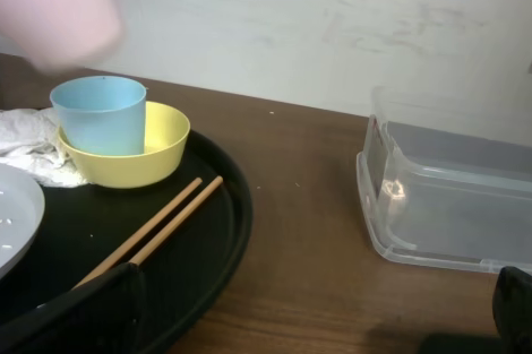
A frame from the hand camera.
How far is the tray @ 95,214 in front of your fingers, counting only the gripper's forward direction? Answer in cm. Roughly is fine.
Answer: 20 centimeters forward.
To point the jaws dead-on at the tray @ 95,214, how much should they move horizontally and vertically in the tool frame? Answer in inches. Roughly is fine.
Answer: Aligning the claw with the tray @ 95,214 in gripper coordinates takes 8 inches to the left and 5 inches down.
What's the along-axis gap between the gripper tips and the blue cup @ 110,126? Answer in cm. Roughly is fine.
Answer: Around 23 centimeters forward.
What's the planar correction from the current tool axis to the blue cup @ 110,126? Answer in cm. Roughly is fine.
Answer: Shift 18 centimeters to the left and 4 centimeters down.
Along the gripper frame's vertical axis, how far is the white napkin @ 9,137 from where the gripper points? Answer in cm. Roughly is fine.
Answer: The gripper should go 6 centimeters down.
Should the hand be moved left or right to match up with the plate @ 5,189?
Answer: Going by the photo, left.
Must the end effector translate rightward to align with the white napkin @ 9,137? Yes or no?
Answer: no
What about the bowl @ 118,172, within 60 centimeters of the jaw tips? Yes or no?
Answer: yes
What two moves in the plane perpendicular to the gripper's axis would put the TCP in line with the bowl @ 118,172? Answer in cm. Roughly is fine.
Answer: To line the gripper up with the bowl @ 118,172 in its own frame, it should move 18 centimeters to the left and 9 centimeters down.
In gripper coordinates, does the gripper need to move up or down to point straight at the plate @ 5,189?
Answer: For pointing at the plate @ 5,189, the required vertical shift in the gripper's frame is down.
